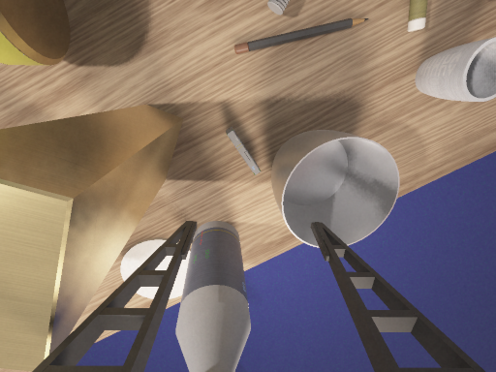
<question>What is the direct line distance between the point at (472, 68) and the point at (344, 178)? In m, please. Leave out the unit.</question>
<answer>0.16</answer>
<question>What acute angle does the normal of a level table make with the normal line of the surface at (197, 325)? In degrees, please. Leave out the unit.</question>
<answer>64</answer>
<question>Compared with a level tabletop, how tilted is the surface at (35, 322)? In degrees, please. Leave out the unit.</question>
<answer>0</answer>
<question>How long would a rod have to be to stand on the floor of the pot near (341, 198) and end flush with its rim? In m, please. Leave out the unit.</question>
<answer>0.07</answer>
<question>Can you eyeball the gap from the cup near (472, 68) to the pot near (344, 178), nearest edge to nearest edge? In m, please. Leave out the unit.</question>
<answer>0.09</answer>
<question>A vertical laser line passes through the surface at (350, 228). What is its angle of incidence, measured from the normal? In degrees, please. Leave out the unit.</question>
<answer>89</answer>
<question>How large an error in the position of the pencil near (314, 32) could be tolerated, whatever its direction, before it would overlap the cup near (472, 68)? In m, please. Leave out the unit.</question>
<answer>0.08</answer>
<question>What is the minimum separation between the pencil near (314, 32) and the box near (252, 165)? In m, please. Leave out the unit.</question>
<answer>0.07</answer>
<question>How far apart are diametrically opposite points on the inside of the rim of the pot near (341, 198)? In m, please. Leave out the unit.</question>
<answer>0.10</answer>
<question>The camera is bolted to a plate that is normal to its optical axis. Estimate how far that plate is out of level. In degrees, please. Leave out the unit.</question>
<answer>23</answer>
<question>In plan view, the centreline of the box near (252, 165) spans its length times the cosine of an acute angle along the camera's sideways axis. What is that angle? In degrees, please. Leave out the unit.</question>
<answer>57</answer>
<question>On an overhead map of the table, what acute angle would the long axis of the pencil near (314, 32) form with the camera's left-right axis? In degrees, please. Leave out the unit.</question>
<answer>12</answer>
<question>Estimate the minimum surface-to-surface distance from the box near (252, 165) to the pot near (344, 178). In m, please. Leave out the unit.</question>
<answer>0.01</answer>
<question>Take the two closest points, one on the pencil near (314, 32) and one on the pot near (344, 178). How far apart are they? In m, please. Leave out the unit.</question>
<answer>0.09</answer>
